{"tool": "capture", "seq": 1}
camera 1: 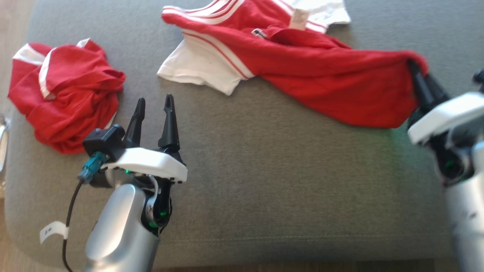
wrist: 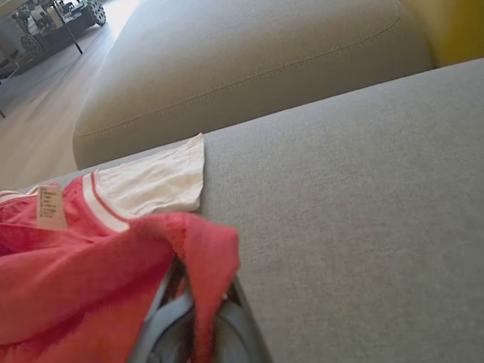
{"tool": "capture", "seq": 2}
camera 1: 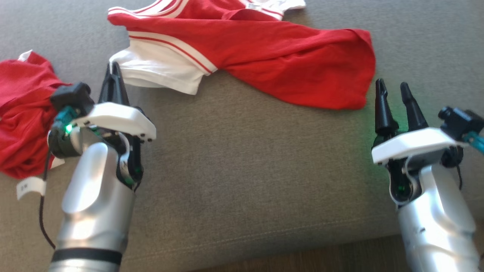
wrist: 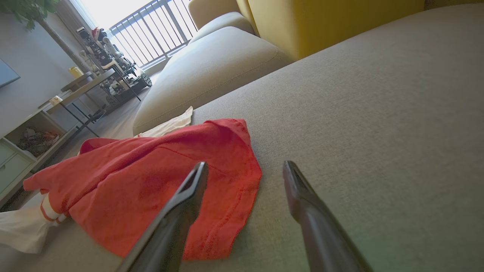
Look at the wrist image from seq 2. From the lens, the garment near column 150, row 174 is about seventeen centimetres away.
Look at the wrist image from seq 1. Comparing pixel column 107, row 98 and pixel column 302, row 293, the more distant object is pixel column 107, row 98.
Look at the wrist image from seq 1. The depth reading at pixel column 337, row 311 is eighteen centimetres.
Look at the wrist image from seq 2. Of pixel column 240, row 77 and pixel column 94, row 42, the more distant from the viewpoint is pixel column 94, row 42.
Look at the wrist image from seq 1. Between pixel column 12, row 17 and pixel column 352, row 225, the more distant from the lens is pixel column 12, row 17.
